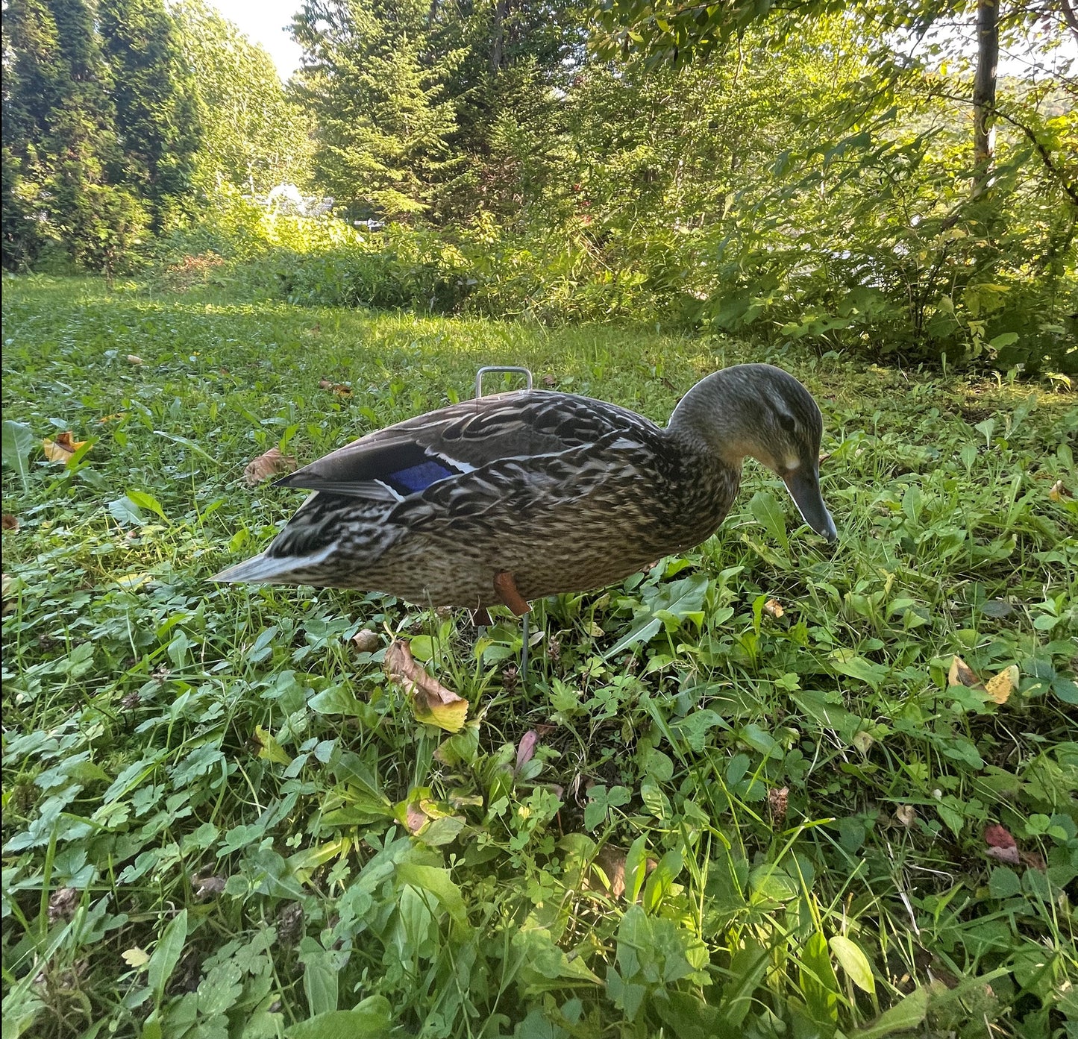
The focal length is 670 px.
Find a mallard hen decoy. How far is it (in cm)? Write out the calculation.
Position in the image: (538, 489)
Edges: (219, 576), (818, 433)
Size in pixels = √((818 − 219)² + (576 − 433)²) = 616 px
Real size ≈ 40.5 cm
Depth = focal length × real size ÷ size in pixels = 670 × 40.5 ÷ 616 = 44.1 cm
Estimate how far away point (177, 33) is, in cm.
29.3
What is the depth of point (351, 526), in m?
0.44
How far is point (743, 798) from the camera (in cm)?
38.1
